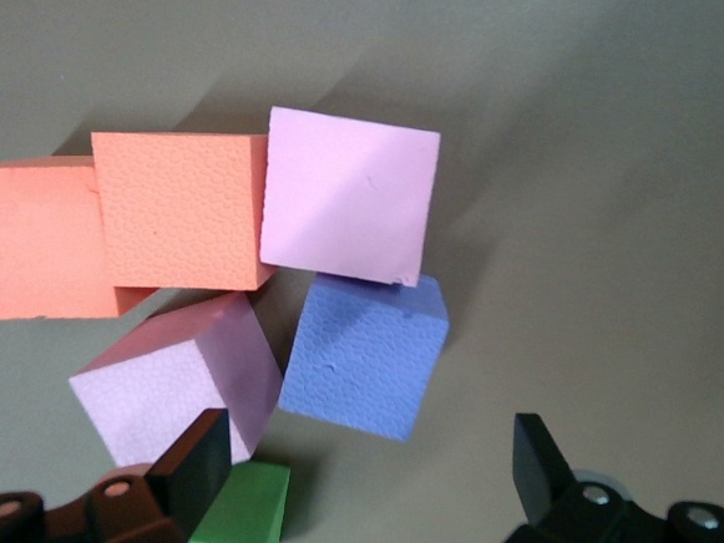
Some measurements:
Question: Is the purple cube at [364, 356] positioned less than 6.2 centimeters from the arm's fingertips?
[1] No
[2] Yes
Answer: 2

